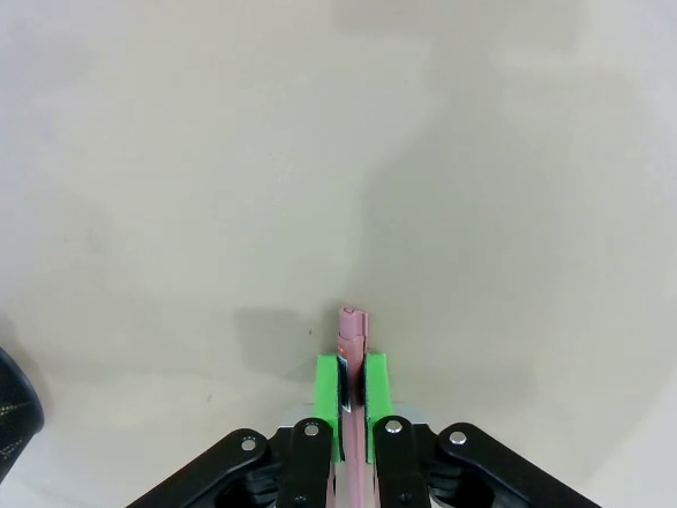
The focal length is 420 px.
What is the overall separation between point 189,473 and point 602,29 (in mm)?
179

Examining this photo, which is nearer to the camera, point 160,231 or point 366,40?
point 366,40

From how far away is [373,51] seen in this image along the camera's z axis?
0.118 meters

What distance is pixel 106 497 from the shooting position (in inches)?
8.83

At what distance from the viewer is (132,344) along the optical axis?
16.7cm

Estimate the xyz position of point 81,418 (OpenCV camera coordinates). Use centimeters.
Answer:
(-14.4, 9.0, 19.1)

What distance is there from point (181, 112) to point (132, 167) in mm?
28

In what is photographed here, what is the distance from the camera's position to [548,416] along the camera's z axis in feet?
0.558

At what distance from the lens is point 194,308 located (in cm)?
15.7

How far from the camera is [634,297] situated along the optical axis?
144 mm

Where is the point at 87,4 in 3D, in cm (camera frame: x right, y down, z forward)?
(-9.1, -9.0, 11.2)

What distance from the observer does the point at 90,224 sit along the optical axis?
146 millimetres

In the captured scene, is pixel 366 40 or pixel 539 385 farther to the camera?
pixel 539 385

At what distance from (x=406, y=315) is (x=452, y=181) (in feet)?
0.171

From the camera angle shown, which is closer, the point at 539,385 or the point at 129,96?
the point at 129,96

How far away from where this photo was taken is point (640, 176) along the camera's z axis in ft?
0.410

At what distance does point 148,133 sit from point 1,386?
0.544 feet
